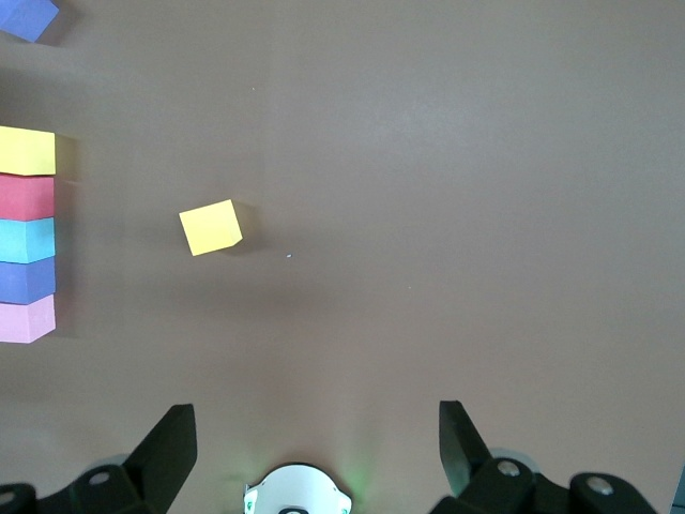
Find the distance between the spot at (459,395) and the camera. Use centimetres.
69.9 cm
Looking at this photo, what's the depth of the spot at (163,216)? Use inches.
24.8 in
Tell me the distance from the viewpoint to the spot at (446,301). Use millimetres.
662 mm
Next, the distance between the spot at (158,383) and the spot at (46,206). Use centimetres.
32.7 cm
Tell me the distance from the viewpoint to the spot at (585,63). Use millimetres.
584 mm
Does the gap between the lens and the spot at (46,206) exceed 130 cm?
No
